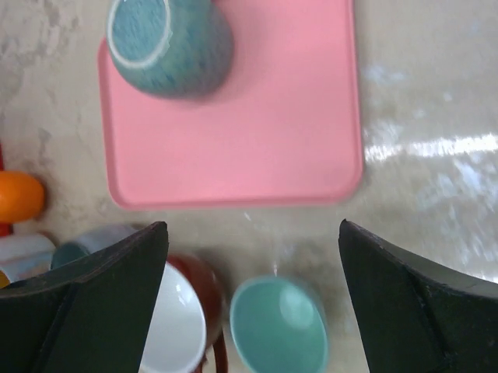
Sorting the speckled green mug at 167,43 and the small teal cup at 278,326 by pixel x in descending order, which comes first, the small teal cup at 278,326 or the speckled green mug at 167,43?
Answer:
The small teal cup.
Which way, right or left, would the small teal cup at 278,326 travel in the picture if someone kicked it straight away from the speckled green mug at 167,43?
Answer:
Right.
